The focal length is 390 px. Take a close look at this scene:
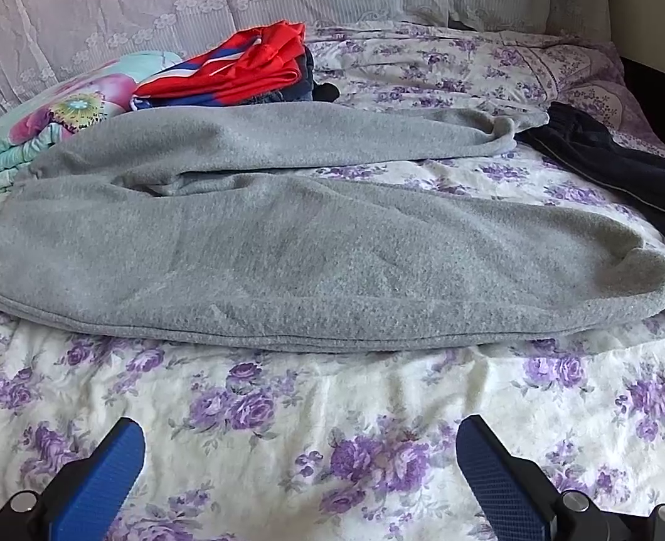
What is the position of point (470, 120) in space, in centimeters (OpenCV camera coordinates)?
(18.8, -20.5, 47.4)

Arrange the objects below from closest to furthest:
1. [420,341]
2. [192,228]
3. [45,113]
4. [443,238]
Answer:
[420,341] → [443,238] → [192,228] → [45,113]

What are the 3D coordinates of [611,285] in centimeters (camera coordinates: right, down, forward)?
(18.4, 0.4, 20.6)

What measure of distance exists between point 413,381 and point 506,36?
2.691ft

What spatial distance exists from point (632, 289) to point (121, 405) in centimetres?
30.7

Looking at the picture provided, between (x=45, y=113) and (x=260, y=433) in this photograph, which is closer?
(x=260, y=433)

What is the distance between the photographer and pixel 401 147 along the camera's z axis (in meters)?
0.422

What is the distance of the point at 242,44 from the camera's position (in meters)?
0.480

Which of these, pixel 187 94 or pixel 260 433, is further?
pixel 187 94

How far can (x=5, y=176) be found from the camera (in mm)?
443

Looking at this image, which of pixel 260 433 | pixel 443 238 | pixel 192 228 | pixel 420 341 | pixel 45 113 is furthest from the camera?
pixel 45 113

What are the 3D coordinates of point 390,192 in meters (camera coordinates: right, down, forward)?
(0.047, -0.063, 0.303)

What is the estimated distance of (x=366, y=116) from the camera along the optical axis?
0.430 meters

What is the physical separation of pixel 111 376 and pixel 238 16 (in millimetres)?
809

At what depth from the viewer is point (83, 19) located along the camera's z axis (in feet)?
2.026

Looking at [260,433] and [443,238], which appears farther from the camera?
[443,238]

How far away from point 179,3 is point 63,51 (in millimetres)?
314

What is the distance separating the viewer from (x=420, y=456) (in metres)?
0.136

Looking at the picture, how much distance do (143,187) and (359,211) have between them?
0.219 m

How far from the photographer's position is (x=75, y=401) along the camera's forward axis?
17.0 cm

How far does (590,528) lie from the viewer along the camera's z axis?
5.1cm

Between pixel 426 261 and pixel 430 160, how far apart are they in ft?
0.689

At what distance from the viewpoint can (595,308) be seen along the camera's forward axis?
175 millimetres
